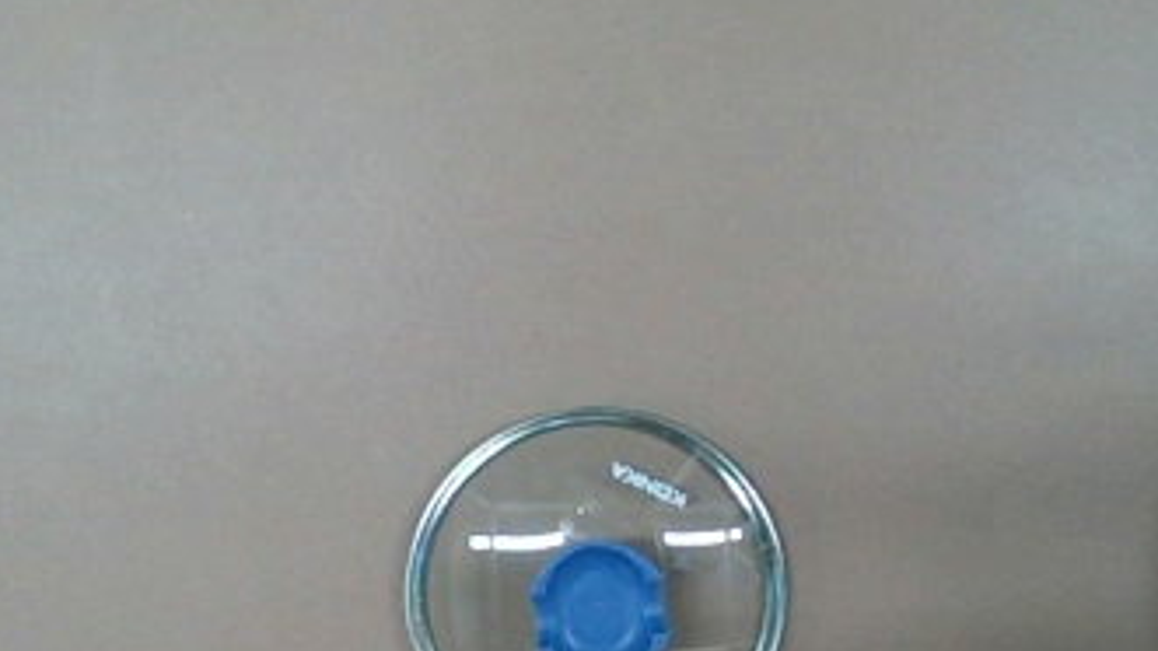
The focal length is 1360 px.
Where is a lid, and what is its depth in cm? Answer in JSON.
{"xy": [596, 596], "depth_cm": 57.1}
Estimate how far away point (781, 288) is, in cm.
60.9
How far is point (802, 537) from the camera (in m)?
0.621
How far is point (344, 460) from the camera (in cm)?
62.0
